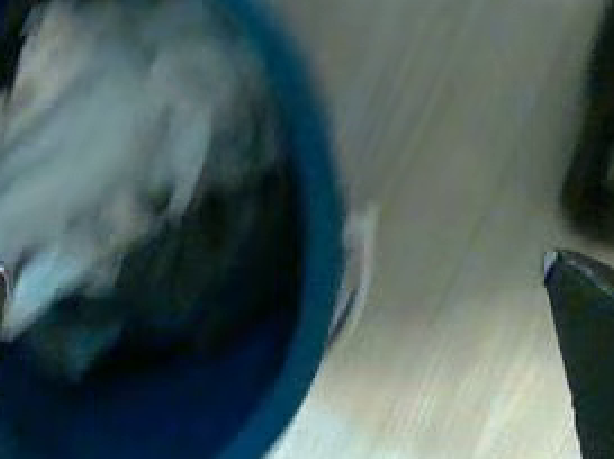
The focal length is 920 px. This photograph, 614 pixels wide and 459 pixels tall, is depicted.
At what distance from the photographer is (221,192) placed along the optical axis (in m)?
0.51

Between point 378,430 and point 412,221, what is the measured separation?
0.16m

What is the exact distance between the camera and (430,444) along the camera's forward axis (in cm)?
70.2

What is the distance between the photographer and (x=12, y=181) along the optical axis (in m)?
0.49

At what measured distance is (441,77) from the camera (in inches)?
25.11

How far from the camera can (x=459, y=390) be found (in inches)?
26.82

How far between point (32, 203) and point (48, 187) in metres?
0.01

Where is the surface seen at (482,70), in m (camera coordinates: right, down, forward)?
(0.119, -0.110, 0.631)

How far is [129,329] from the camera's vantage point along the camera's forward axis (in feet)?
1.72

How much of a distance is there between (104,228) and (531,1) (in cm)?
32.5

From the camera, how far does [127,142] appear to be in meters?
0.49

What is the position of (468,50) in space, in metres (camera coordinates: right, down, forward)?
(0.110, -0.124, 0.630)

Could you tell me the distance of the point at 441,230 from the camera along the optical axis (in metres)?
0.66

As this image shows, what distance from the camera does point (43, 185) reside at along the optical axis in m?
0.49

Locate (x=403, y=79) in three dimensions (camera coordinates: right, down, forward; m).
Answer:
(0.067, -0.106, 0.646)
